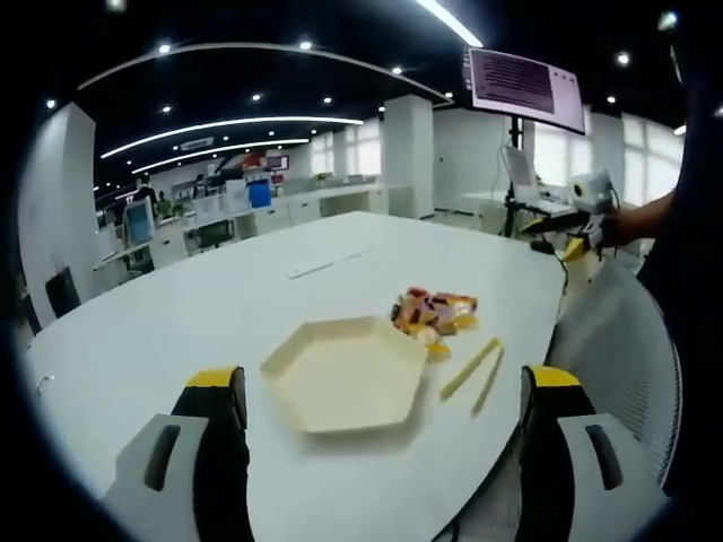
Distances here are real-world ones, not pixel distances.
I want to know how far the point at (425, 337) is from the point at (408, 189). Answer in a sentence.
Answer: Going straight from the point at (425, 337) to the point at (408, 189) covers 14.1 feet.
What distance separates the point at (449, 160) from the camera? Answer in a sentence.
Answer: Looking through the camera, the point at (449, 160) is about 15.4 feet away.
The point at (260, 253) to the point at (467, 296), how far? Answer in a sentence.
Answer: The direct distance between the point at (260, 253) and the point at (467, 296) works out to 2.4 feet.
